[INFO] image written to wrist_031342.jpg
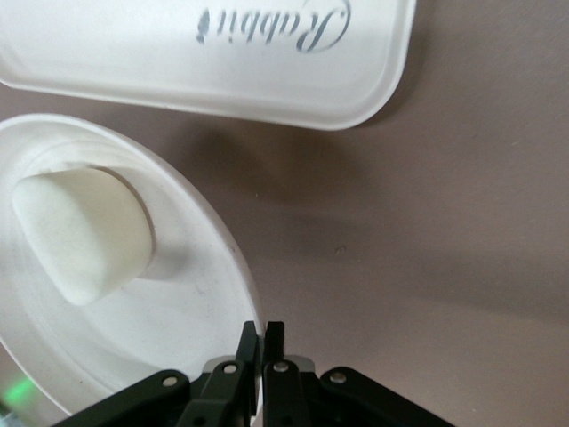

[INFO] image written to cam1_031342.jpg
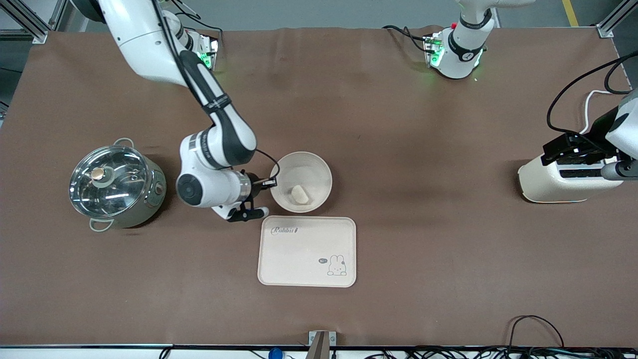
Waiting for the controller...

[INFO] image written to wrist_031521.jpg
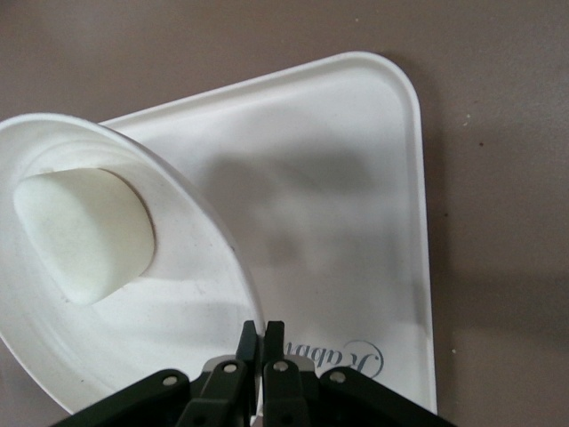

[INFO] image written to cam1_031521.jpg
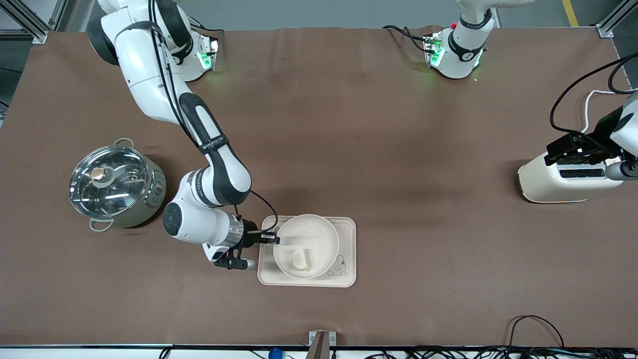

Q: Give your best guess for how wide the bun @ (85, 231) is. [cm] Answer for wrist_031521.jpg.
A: about 5.2 centimeters
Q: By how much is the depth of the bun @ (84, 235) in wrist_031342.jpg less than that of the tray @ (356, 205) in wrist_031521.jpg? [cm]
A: 2.8 centimeters
